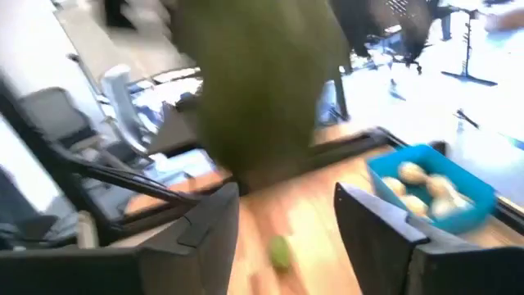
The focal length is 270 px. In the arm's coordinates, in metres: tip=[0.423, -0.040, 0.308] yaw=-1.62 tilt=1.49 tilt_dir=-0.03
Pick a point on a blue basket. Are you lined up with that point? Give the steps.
Blue basket: pixel (484, 197)
Going straight down, the gripper lands: below the picture
Gap right in the picture ≈ 0.260 m
Gap up in the picture ≈ 0.237 m
Picture right, in the arm's axes = (cos(yaw), sin(yaw)) = (cos(-1.62), sin(-1.62)) = (-0.049, -0.999)
Picture up, in the arm's axes = (-sin(yaw), cos(yaw)) = (0.999, -0.049)
Move = gap right × picture right + gap up × picture up = 0.260 × (-0.049, -0.999) + 0.237 × (0.999, -0.049) = (0.224, -0.271) m
Goal = tip + move = (0.423, -0.040) + (0.224, -0.271) = (0.647, -0.311) m
Length of the move = √(0.224² + (-0.271)²) = 0.352 m
Lined up (within 0.02 m)? 0.352 ≥ 0.02, so no
